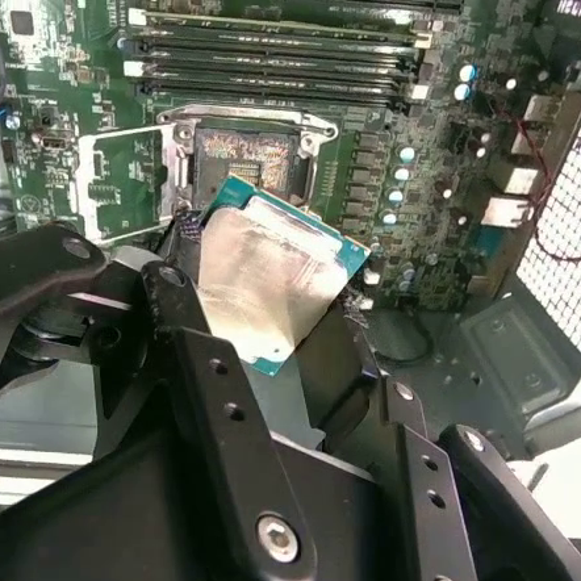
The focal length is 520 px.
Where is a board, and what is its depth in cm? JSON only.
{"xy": [124, 86], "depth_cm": 28.5}
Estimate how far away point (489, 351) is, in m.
0.288
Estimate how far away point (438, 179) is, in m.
0.311
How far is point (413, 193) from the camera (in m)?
0.315
